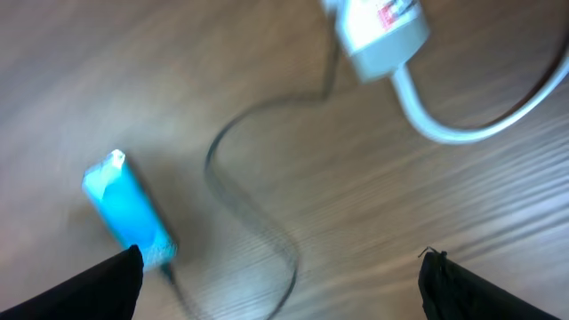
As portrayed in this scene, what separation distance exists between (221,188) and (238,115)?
0.301 ft

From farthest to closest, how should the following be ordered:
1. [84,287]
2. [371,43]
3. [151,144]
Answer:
1. [151,144]
2. [371,43]
3. [84,287]

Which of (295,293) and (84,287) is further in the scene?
(295,293)

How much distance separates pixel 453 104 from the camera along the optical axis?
295 mm

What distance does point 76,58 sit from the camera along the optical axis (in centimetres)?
34.1

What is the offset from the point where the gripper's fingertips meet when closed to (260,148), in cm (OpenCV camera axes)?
(-2.5, -4.8, 23.8)

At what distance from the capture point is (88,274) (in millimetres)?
72

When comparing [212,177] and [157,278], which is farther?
[157,278]

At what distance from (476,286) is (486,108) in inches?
11.30

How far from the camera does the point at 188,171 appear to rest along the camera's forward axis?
35.1 centimetres

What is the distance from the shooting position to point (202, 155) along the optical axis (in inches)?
13.55

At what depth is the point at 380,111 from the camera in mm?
306

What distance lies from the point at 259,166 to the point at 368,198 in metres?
0.131

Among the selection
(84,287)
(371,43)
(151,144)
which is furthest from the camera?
(151,144)

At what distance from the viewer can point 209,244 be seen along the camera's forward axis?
1.211 feet

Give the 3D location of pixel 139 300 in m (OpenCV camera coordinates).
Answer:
(-0.201, 0.200, 0.404)

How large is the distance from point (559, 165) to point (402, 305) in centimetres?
22.9

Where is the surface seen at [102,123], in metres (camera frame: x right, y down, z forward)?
(-0.221, -0.044, 0.353)

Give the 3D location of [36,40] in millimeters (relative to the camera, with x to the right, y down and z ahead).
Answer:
(-294, -142, 343)

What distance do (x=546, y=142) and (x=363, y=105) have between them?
18.8cm

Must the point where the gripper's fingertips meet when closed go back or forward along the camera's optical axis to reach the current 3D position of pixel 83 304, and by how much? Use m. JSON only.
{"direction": "back", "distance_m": 0.027}

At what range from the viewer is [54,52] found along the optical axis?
343mm

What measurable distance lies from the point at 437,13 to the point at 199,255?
0.385m

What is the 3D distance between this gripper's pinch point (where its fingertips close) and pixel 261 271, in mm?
295

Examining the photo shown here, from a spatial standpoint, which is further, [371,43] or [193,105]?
[193,105]

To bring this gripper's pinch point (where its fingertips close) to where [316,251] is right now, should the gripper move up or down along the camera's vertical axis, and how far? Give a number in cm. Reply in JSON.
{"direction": "down", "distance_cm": 7.7}

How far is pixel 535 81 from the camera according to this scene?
28.0 centimetres
